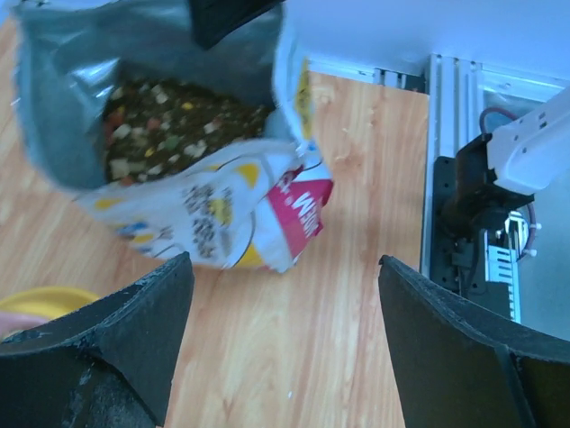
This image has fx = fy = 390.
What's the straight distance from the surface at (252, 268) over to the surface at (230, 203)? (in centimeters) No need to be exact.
Around 20 cm, point to point.
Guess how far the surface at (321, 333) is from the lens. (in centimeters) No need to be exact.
47 cm from the camera.
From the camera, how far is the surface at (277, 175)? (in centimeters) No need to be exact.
I'd estimate 28 cm.
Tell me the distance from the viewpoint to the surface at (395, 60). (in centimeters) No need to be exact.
It's 70 cm away.
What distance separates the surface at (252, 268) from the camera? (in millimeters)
It's 494 mm away.
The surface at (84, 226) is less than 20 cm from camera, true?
No.
